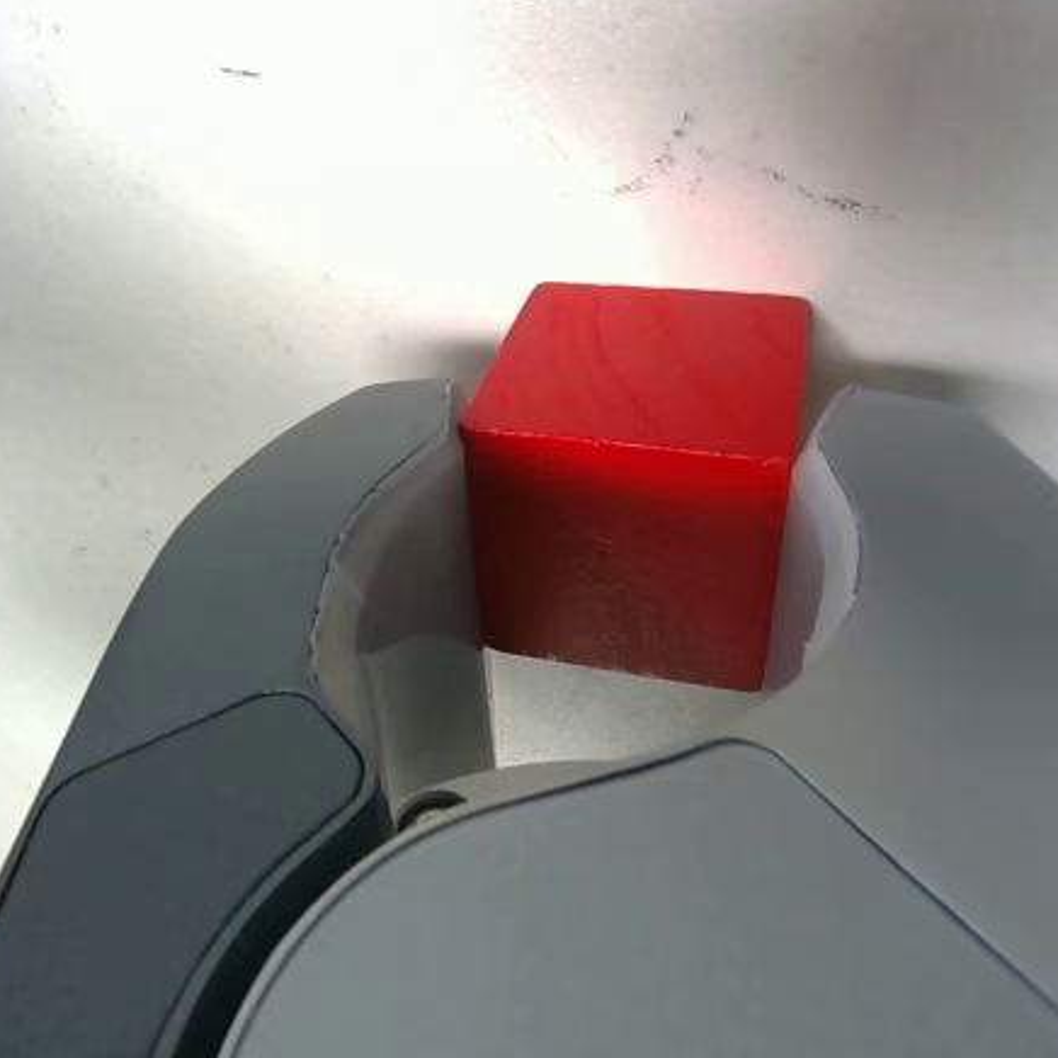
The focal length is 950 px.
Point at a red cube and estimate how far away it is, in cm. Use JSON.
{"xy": [629, 428], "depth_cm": 11.0}
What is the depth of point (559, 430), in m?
0.111
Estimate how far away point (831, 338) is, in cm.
13.7
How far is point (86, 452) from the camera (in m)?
0.202
